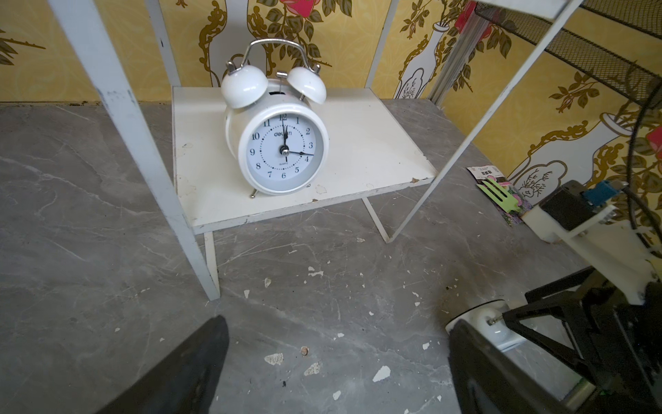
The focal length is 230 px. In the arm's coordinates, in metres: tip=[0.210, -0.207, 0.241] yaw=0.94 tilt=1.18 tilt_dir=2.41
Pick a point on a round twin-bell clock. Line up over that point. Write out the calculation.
Round twin-bell clock: pixel (277, 135)
Spot straight below the gripper: (285, 381)
Gap right in the image ≈ -0.042 m
Gap up in the image ≈ 0.130 m
Image right, in the arm's axes = (cos(yaw), sin(yaw)) = (cos(0.94), sin(0.94)) = (0.590, 0.808)
Image up, in the arm's axes = (-sin(yaw), cos(yaw)) = (-0.808, 0.590)
Move = gap right * image right + gap up * image up = -0.042 * (0.590, 0.808) + 0.130 * (-0.808, 0.590) = (-0.130, 0.043) m
Goal = tip + move = (0.210, -0.207) + (-0.130, 0.043) = (0.080, -0.164) m
Length of the move = sqrt((-0.130)^2 + 0.043^2) = 0.137 m
Lined up before moving (within 0.02 m)? 0.137 >= 0.02, so no
